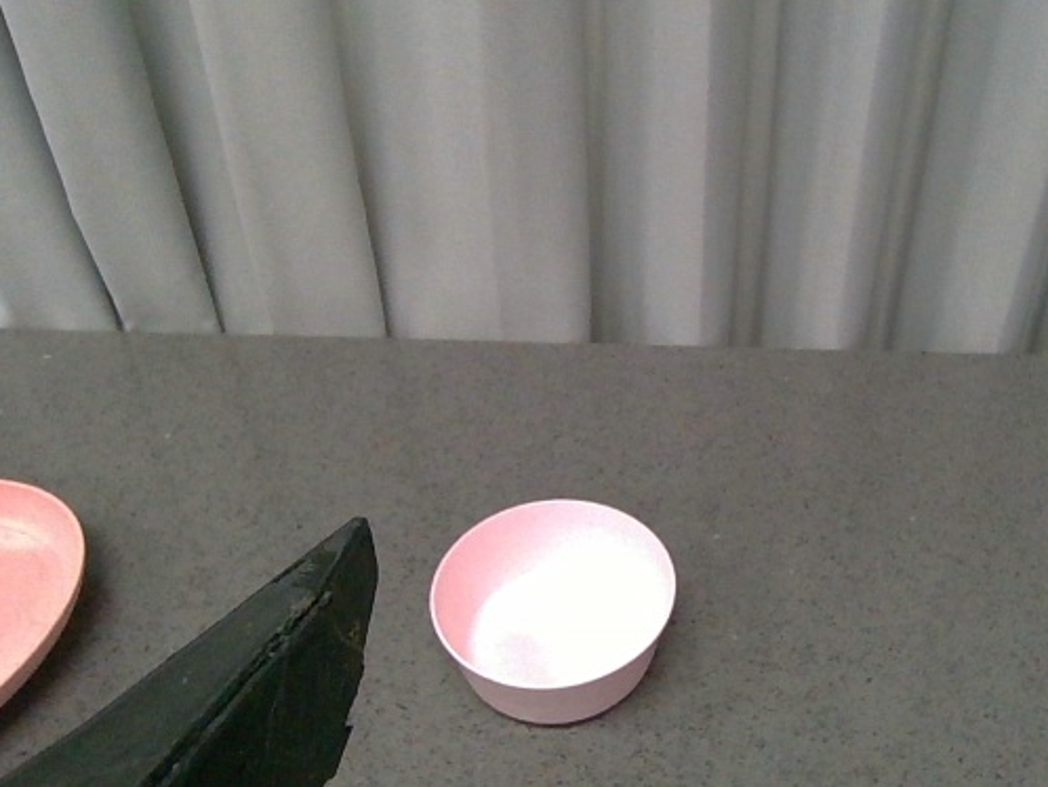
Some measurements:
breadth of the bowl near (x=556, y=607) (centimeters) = 12.3
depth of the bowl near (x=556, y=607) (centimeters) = 46.3
